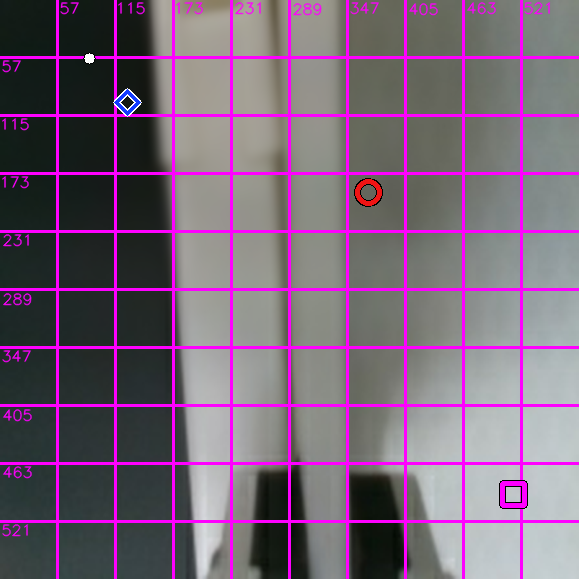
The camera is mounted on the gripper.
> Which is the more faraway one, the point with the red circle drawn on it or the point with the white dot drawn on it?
point with the white dot drawn on it
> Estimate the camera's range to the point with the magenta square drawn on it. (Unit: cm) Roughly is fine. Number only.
9
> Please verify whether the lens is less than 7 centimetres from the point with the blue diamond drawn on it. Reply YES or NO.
NO.
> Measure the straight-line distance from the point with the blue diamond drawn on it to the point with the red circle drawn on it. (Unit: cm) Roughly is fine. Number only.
6
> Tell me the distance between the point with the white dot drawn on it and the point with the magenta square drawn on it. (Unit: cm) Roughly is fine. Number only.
11
